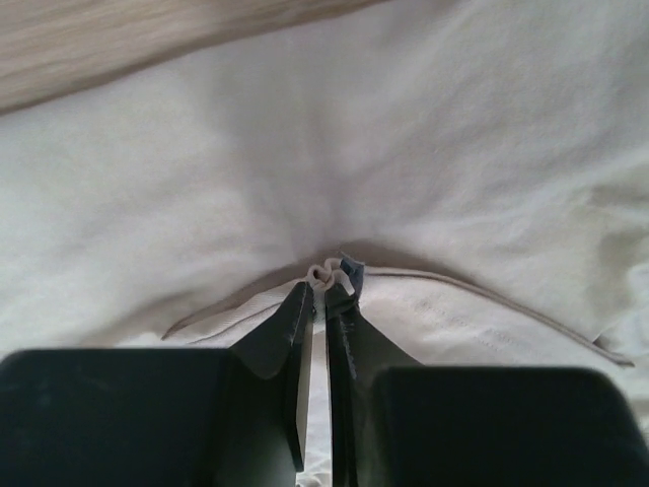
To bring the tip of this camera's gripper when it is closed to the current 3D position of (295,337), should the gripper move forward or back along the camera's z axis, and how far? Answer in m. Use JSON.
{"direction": "back", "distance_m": 0.057}

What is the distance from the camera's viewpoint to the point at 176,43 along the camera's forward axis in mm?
113

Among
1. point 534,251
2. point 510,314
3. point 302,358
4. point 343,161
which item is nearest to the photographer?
point 302,358

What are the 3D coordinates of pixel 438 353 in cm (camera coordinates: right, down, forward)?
(5.5, 5.4, 19.3)

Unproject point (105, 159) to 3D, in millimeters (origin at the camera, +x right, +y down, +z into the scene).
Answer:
(-77, -29, 138)

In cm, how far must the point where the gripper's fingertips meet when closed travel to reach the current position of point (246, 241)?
3.6

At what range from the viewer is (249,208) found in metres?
0.149

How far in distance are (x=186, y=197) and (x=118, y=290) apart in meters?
0.069

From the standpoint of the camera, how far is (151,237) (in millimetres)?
161

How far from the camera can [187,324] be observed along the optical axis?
0.190 meters

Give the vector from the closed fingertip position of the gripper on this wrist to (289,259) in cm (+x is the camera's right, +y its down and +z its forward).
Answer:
(-1.2, -1.1, 1.6)

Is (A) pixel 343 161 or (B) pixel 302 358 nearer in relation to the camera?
(B) pixel 302 358

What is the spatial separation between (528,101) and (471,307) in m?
0.091

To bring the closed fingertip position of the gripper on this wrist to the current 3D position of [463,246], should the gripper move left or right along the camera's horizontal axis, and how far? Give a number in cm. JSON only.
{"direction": "right", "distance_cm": 5.7}

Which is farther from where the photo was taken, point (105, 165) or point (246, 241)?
point (246, 241)

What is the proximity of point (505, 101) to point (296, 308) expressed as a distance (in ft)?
0.287

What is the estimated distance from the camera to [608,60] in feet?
0.361

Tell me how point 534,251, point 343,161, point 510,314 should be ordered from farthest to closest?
point 510,314, point 534,251, point 343,161

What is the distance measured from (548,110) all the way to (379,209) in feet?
0.201

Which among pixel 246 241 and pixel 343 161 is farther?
pixel 246 241

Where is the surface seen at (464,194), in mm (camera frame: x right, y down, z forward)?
(49, -17, 140)

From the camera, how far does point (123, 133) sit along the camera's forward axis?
0.131 metres

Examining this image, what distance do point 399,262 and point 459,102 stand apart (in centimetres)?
6.7

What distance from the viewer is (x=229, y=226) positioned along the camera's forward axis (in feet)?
0.510

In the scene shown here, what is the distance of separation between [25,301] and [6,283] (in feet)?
0.043

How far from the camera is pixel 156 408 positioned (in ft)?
0.103

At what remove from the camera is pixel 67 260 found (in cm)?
17.2
